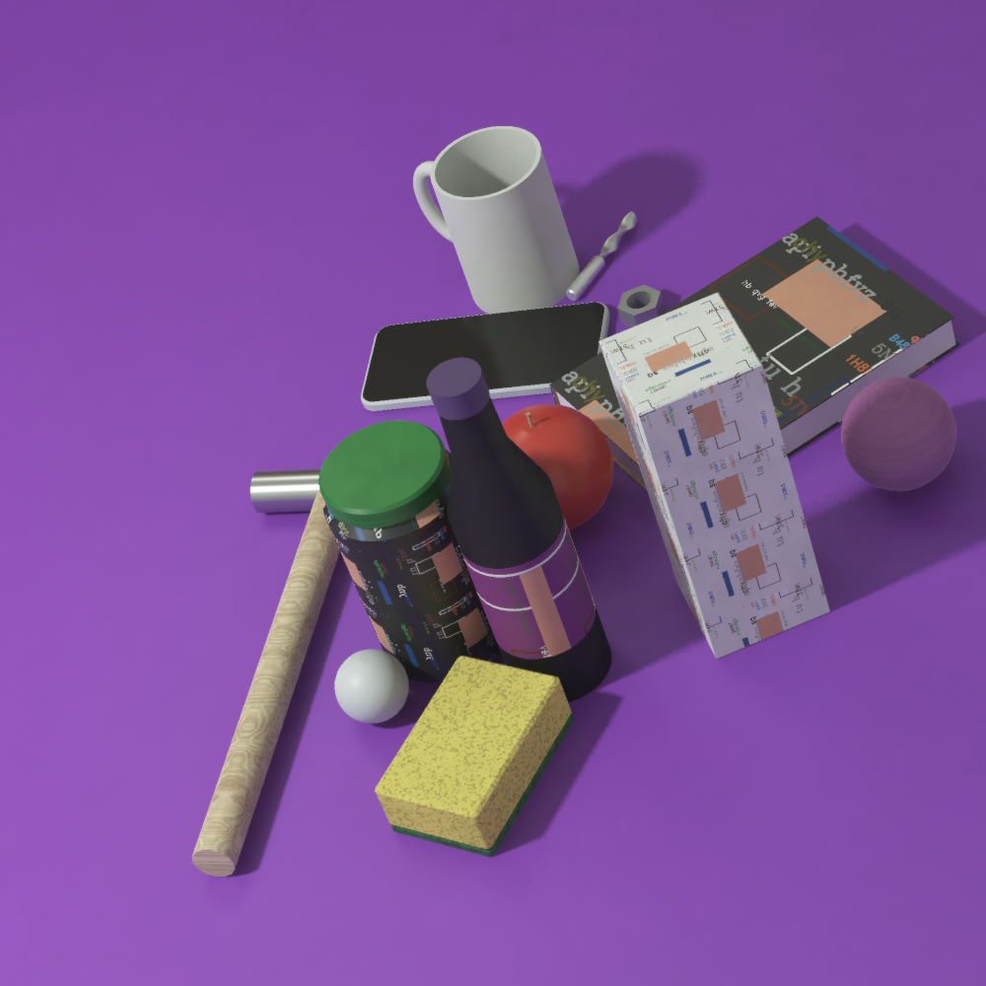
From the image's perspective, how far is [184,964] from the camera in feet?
5.233

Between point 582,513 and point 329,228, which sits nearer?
point 582,513

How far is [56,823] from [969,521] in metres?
0.559

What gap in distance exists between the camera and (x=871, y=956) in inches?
58.19

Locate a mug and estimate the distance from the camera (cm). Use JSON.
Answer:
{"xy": [501, 218], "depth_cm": 185.4}

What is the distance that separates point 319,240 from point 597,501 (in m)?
0.397

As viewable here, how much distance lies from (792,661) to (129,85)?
2.792ft

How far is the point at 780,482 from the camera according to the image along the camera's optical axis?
157.8 cm

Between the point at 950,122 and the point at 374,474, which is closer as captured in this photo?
the point at 374,474

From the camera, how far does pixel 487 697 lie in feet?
5.329

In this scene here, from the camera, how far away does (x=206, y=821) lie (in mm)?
1634

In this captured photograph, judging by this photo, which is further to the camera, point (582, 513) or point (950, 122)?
point (950, 122)

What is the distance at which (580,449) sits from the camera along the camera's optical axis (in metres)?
1.713

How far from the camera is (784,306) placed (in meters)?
1.812

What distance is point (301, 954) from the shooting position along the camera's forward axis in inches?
62.13

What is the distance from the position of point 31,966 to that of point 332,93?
0.783 meters

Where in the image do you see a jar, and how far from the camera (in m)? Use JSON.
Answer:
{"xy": [404, 546], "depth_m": 1.610}

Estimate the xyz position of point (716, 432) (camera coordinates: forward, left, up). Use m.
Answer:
(1.542, -0.119, 0.032)

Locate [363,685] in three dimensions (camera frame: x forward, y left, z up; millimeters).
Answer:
(1656, 74, -110)
